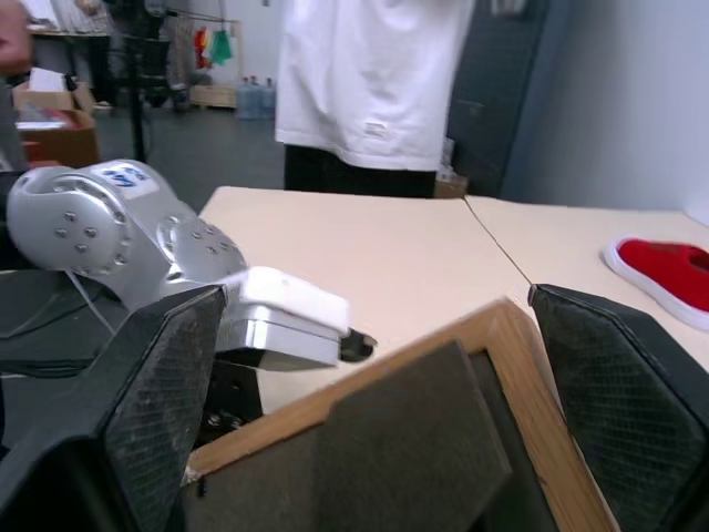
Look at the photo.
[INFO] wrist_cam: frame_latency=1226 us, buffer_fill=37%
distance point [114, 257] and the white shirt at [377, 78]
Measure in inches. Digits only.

27.3

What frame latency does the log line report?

The log line reports a frame latency of 1226 us.

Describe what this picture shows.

A gripper's dark fingers frame a wood-edged object in front of a pale table, with a silver and white robot arm on the left, a red shoe on the right and a person in a white top standing behind.

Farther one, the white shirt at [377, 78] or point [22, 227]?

white shirt at [377, 78]

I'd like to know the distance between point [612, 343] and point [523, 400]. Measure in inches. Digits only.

1.0

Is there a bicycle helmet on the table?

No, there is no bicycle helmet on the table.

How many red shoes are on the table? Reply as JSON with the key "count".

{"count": 1}

